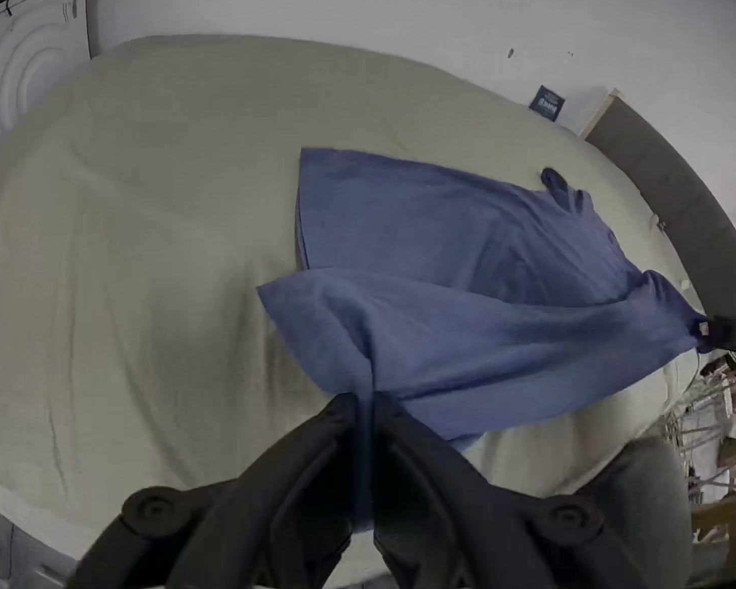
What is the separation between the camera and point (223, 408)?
157 mm

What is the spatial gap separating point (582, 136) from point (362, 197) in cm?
150.1

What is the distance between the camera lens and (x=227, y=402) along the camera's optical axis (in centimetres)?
16.0

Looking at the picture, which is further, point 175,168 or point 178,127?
point 178,127

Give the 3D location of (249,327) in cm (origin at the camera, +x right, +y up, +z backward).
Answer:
(-8.3, -2.4, -18.9)

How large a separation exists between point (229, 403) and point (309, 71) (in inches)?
23.56

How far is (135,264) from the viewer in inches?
7.12

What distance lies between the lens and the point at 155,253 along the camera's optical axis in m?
0.191

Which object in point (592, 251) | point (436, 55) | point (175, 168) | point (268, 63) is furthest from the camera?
point (436, 55)

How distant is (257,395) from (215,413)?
0.030m

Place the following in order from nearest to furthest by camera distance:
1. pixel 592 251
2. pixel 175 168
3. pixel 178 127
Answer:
pixel 175 168, pixel 178 127, pixel 592 251

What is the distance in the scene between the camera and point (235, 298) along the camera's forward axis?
0.196m

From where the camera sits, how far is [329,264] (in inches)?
9.04

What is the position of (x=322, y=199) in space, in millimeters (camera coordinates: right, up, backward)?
(-45, 92, -265)

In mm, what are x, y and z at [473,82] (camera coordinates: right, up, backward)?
(428, 843, -883)

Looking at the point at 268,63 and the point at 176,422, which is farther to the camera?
the point at 268,63

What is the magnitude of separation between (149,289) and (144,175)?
146mm

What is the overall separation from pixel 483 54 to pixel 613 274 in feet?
3.205

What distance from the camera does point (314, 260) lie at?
228 millimetres

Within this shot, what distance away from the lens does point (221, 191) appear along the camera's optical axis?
0.786 ft

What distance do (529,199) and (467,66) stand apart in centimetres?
86.6

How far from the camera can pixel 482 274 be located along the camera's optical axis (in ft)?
0.872

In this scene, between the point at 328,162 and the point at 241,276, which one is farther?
the point at 328,162
